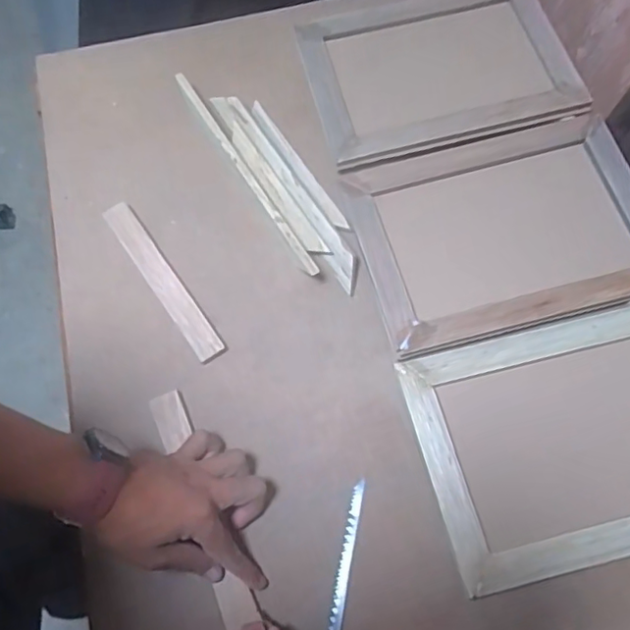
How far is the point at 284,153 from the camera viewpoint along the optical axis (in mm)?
640

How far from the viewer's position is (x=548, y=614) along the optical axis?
50.0 cm

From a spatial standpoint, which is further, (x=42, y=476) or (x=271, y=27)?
(x=271, y=27)

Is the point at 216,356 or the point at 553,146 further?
the point at 553,146

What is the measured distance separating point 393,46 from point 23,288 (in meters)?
1.16

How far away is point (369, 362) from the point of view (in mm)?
566

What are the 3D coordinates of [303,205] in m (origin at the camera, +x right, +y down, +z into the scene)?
(-0.012, -0.117, 0.617)

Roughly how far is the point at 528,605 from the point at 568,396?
0.620 feet

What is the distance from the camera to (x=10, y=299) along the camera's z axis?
1450 mm

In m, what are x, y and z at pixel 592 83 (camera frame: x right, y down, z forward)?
(0.330, -0.276, 0.690)

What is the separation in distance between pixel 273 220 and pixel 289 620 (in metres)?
0.38

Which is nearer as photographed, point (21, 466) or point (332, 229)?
point (21, 466)

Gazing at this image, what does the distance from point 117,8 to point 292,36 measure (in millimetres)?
531

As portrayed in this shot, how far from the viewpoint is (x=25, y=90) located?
164.8 cm

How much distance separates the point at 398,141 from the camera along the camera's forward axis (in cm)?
64.0

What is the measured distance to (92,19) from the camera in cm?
106.8

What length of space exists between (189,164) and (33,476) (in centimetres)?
36.8

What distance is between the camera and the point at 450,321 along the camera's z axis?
0.56 meters

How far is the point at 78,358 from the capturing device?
579 millimetres

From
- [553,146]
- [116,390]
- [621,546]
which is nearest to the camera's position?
[621,546]

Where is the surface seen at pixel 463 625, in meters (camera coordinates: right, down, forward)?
(0.129, 0.268, 0.503)

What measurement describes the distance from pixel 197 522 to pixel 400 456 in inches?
7.64

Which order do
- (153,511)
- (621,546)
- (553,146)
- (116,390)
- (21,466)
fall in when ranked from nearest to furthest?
(21,466)
(153,511)
(621,546)
(116,390)
(553,146)
